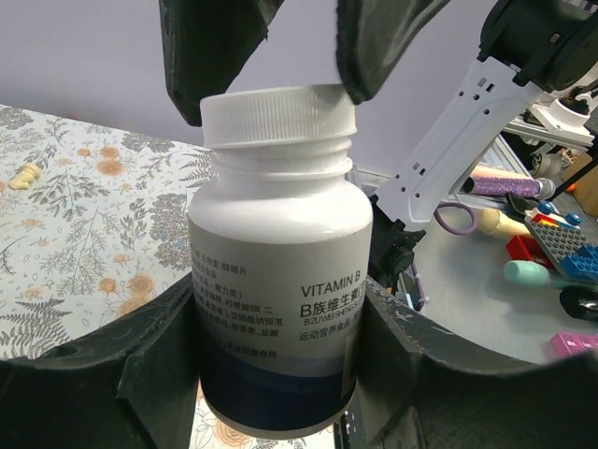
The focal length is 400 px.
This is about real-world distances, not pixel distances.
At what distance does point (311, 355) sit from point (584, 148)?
149.9 centimetres

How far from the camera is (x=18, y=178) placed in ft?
1.83

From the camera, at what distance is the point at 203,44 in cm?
10.8

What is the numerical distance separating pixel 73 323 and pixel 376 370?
43.7cm

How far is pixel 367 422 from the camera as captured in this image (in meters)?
0.12

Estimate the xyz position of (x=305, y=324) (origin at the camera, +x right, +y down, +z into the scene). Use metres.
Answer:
(0.001, 0.025, 0.100)

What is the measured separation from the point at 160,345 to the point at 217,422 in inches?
14.59

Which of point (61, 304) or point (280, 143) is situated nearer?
point (280, 143)

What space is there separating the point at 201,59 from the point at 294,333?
0.08 m

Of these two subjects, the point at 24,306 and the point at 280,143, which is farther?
the point at 24,306

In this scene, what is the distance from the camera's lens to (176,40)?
100mm

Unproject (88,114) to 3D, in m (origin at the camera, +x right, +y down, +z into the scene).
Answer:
(-0.393, -0.204, 0.732)

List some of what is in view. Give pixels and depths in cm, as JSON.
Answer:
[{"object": "white vitamin bottle", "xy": [278, 271], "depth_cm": 9.4}]

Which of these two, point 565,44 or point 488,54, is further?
point 488,54

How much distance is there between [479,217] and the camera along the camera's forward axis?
758 millimetres

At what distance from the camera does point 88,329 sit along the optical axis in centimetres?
43.7

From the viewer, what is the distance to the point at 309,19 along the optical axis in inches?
25.51

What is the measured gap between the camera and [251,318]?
0.10m
